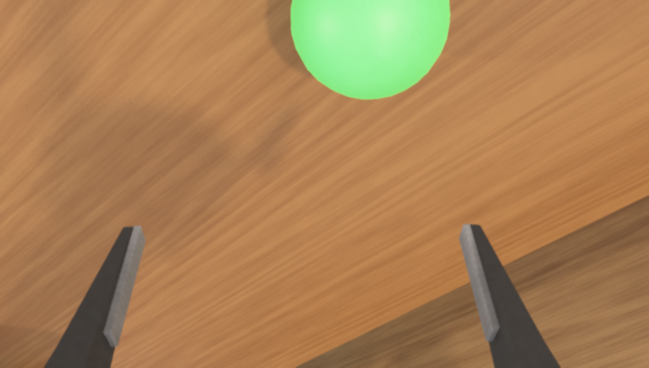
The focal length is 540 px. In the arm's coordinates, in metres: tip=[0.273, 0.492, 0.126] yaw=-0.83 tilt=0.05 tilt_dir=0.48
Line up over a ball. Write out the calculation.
Ball: pixel (369, 42)
Where the gripper would land: (300, 44)
Gap right in the image ≈ 0.026 m
Gap up in the image ≈ 0.009 m
Image right, in the arm's axes = (cos(yaw), sin(yaw)) = (cos(-0.83), sin(-0.83)) = (0.675, -0.738)
Image up, in the arm's axes = (-sin(yaw), cos(yaw)) = (0.738, 0.675)
Move = gap right * image right + gap up * image up = 0.026 * (0.675, -0.738) + 0.009 * (0.738, 0.675) = (0.024, -0.013) m
Goal = tip + move = (0.273, 0.492) + (0.024, -0.013) = (0.297, 0.479) m
Length of the move = sqrt(0.024^2 + (-0.013)^2) = 0.027 m
Lined up before the move (within 0.02 m)? 0.027 >= 0.02, so no
